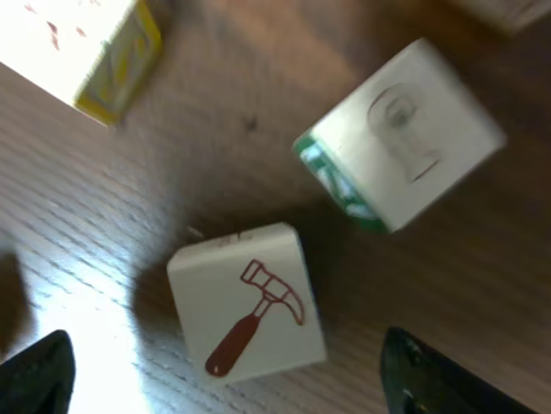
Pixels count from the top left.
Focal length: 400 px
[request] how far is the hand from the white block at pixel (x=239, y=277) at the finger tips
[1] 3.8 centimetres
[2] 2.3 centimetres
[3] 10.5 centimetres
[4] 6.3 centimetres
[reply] [2] 2.3 centimetres
